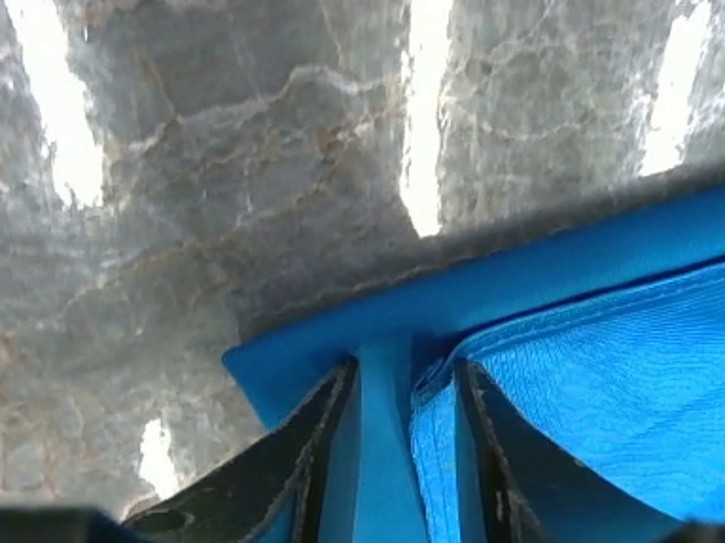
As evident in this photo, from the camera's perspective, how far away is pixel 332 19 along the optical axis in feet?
0.396

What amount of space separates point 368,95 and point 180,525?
81 mm

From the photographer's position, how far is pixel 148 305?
14.4 cm

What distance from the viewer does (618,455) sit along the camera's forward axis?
0.622ft

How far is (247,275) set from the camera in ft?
0.472

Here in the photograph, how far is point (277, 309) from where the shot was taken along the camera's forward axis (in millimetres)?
150

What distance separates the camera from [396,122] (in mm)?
132

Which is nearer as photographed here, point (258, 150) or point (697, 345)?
point (258, 150)

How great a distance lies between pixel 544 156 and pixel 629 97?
0.019 metres

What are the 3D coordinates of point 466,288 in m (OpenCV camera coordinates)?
(0.021, 0.003, 0.149)

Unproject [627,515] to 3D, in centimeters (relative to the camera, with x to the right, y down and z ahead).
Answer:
(2.8, 2.6, 7.6)

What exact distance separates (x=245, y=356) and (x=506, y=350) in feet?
0.179

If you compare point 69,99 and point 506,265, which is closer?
point 69,99

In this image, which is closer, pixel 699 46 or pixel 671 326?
pixel 699 46

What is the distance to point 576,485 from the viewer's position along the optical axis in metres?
0.086

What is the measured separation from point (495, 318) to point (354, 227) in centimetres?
3.5

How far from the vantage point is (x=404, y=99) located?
0.130 meters

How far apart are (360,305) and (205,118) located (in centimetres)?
4.7

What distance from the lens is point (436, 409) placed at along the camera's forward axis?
0.160 metres

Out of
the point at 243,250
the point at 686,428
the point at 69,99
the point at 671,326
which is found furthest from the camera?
the point at 686,428

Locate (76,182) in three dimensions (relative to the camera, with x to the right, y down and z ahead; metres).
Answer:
(-0.048, -0.015, 0.128)

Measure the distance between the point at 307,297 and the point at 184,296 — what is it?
0.024 m

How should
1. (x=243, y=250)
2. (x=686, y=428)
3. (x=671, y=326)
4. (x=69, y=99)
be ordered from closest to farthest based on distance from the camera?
1. (x=69, y=99)
2. (x=243, y=250)
3. (x=671, y=326)
4. (x=686, y=428)
